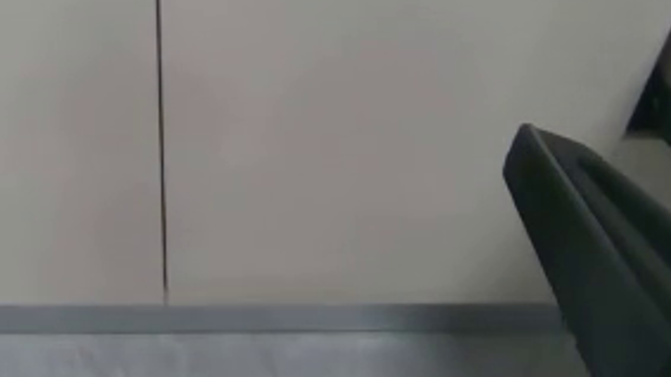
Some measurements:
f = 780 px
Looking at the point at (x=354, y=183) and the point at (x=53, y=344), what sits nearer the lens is the point at (x=354, y=183).
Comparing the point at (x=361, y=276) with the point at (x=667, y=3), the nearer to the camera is the point at (x=667, y=3).
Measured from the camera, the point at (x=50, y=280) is 773 mm away.
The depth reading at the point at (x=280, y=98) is 666 mm.
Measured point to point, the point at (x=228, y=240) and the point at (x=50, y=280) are 194 mm apart.
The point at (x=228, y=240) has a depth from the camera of 772 mm.
